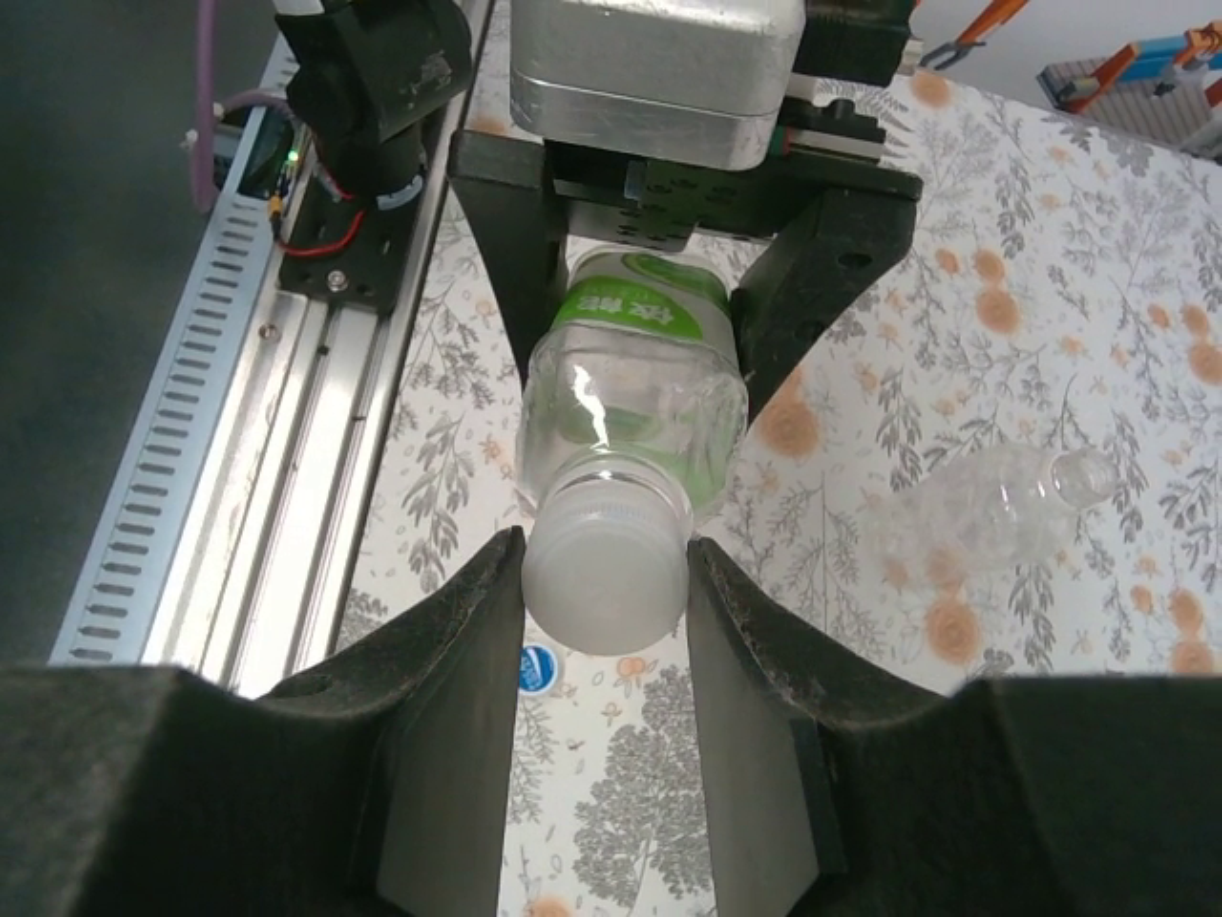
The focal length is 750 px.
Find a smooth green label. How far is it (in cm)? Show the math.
Pixel: (613, 300)
Edge pixels: (566, 298), (689, 313)
Apparent size = √((689 − 566)² + (313 − 298)²) = 124 px
Real size ≈ 3.3 cm
Distance from the camera = focal length × real size ÷ apparent size = 750 × 3.3 ÷ 124 = 20.0 cm
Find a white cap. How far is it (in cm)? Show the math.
Pixel: (604, 568)
Edge pixels: (602, 654), (607, 478)
Apparent size = √((607 − 602)² + (654 − 478)²) = 176 px
Real size ≈ 3.4 cm
Distance from the camera = focal length × real size ÷ apparent size = 750 × 3.4 ÷ 176 = 14.5 cm
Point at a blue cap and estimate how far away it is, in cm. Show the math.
Pixel: (541, 663)
Edge pixels: (539, 644), (539, 694)
Apparent size = 694 − 644 = 50 px
Real size ≈ 2.7 cm
Distance from the camera = focal length × real size ÷ apparent size = 750 × 2.7 ÷ 50 = 40.5 cm
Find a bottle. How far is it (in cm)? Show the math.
Pixel: (634, 402)
Edge pixels: (518, 440), (728, 468)
Apparent size = √((728 − 518)² + (468 − 440)²) = 212 px
Real size ≈ 5.4 cm
Distance from the camera = focal length × real size ÷ apparent size = 750 × 5.4 ÷ 212 = 19.1 cm
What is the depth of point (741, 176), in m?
0.17
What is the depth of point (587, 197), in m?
0.21
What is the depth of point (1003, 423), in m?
0.56
